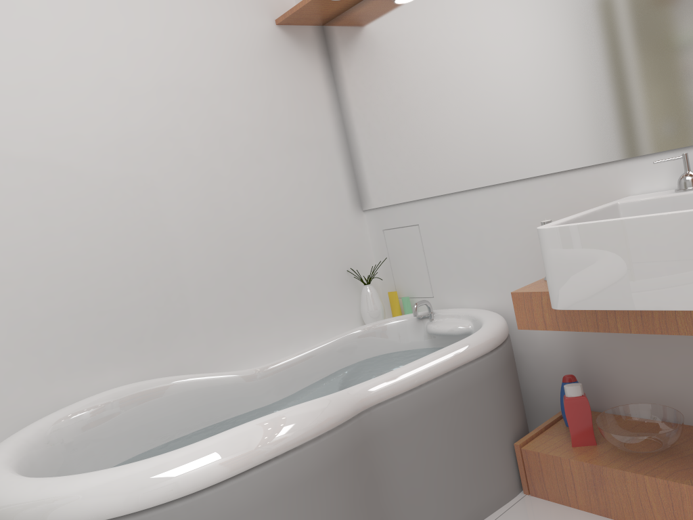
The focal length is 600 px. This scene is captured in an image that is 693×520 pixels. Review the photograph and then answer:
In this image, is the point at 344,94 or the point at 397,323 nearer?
the point at 397,323

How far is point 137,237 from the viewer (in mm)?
2217

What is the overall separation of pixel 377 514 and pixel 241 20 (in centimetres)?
201

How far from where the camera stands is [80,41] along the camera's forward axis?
7.00ft

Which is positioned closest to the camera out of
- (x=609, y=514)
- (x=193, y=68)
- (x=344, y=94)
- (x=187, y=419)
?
(x=609, y=514)

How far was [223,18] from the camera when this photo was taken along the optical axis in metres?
2.49

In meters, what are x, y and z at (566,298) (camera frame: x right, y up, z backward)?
(0.56, -0.10, -1.53)

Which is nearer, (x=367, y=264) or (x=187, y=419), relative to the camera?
(x=187, y=419)

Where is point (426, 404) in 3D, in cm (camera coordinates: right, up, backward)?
(24, -44, -183)

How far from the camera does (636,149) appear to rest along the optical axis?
185 centimetres

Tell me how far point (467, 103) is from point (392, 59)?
0.44 meters

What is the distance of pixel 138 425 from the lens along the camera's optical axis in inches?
79.6

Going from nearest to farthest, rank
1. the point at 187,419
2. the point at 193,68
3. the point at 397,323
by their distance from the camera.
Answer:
the point at 187,419
the point at 193,68
the point at 397,323

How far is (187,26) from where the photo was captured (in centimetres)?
239

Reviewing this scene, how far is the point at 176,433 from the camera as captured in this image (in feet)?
6.84

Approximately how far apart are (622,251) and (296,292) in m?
1.52

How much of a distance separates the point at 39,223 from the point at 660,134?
6.55 feet

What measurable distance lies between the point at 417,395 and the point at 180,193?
1.20m

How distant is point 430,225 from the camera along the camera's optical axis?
2587 mm

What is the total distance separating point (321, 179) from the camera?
9.04 feet

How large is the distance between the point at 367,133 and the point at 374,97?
0.17m

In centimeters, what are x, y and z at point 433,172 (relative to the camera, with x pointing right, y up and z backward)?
(36, 36, -250)

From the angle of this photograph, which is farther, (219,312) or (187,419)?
(219,312)
